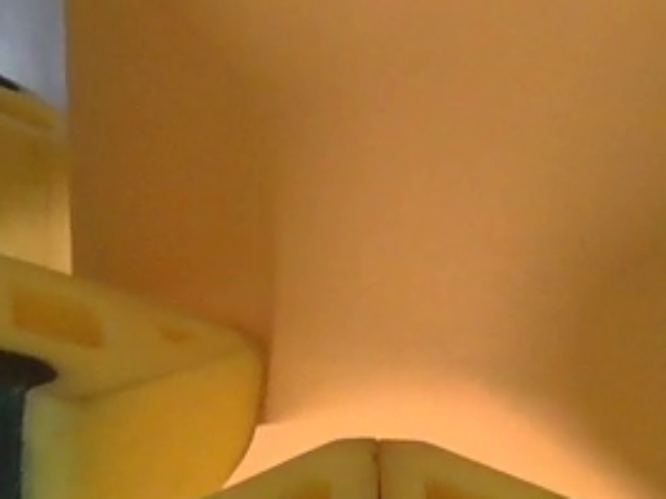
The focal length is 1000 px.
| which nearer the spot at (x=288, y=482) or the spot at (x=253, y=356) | the spot at (x=288, y=482) |
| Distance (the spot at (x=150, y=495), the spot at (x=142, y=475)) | 0.3 cm |
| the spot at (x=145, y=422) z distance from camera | 9.5 cm |
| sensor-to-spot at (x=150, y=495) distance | 9.9 cm |
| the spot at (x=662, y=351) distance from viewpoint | 9.4 cm |
